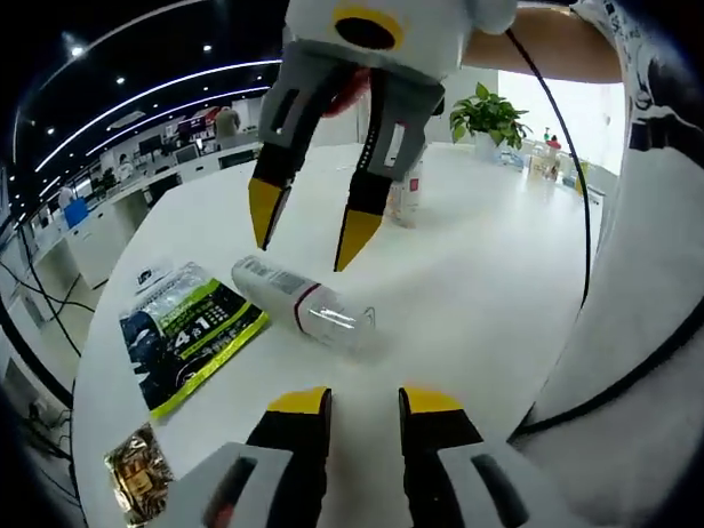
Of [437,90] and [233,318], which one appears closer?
[437,90]

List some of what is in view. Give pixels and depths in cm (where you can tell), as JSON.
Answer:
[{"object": "clear bottle", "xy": [308, 305]}, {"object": "white table", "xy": [498, 263], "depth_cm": 21.6}]

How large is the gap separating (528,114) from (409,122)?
7.998 ft

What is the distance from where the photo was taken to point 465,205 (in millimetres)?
357

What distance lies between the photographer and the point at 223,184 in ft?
1.988

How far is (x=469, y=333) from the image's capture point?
149mm

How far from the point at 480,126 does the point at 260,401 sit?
3.961 feet

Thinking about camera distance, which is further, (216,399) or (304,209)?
(304,209)

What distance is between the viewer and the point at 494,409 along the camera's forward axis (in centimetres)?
10.0

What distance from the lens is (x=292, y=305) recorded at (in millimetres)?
149

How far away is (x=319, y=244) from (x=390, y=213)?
105mm

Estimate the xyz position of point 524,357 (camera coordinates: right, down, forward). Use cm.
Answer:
(11.7, 6.2, 12.4)

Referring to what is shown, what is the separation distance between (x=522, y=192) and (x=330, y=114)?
1.769 ft

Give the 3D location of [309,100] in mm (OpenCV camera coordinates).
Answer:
(-24, -89, 108)

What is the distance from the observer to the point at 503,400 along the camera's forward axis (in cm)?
10.3

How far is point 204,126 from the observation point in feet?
10.656

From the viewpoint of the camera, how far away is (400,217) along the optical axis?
0.283 m

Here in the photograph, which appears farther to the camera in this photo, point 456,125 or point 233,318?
point 456,125
